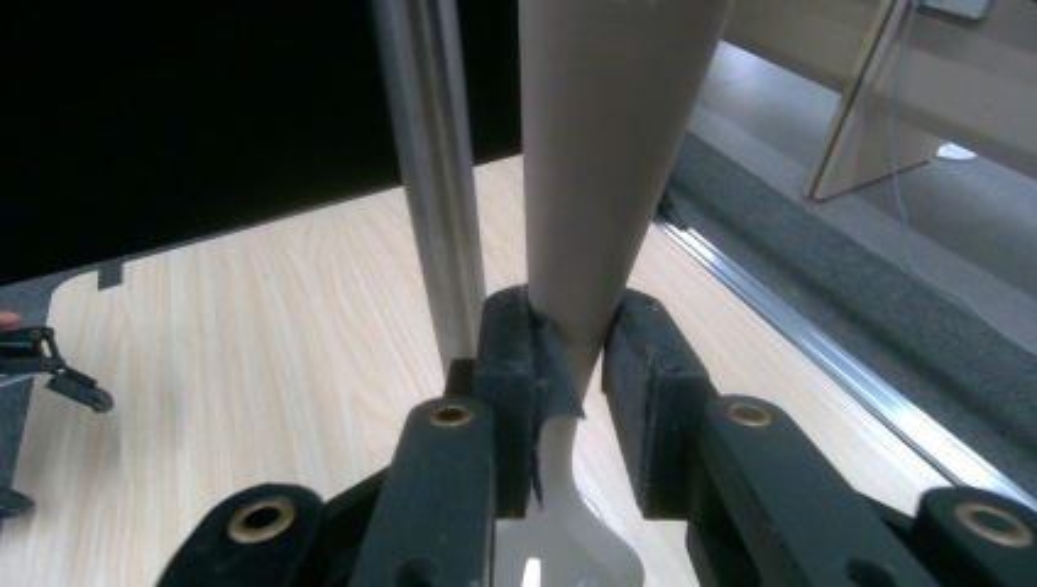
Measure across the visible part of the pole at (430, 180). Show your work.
True size: about 1.7 cm
Edge pixels: (403, 185), (471, 175)
Size in the image = sqrt((471 - 403)^2 + (185 - 175)^2) = 69 px
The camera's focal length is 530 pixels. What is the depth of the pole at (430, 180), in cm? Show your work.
Depth = focal length * true size / size in the image = 530 * 1.7 / 69 = 13.1 cm
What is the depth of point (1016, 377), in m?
1.208
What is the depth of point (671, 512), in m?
0.081
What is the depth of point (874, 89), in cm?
141.3
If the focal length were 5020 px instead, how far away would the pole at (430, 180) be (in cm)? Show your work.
Depth = focal length * true size / size in the image = 5020 * 1.7 / 69 = 123.7 cm
